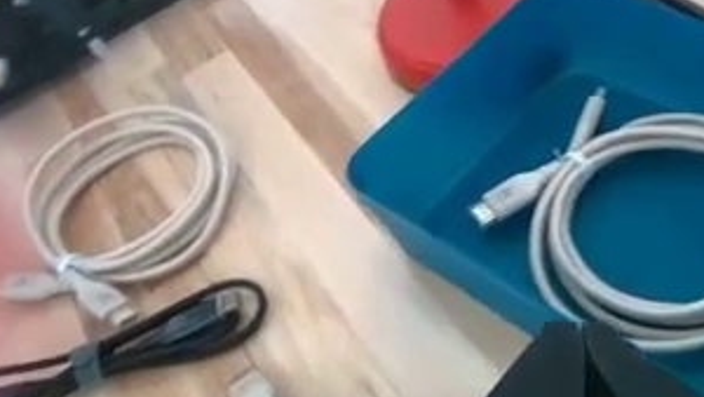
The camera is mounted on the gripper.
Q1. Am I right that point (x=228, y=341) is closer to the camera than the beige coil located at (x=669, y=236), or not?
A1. No

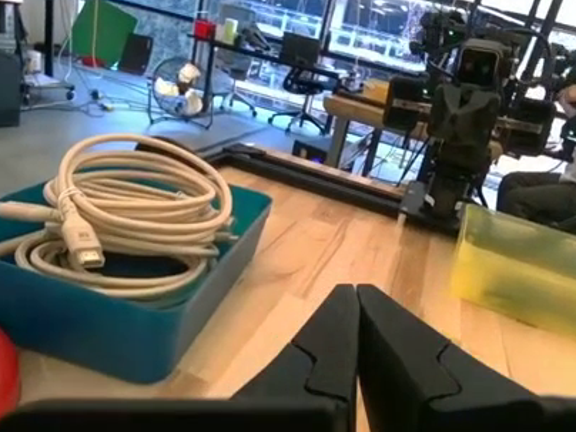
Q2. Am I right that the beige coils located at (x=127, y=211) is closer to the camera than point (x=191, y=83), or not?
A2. Yes

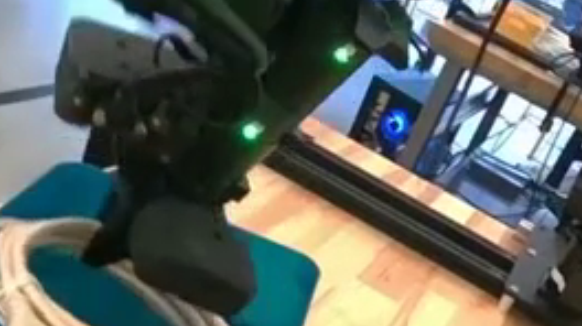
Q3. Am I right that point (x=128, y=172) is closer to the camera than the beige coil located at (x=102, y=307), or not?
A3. Yes

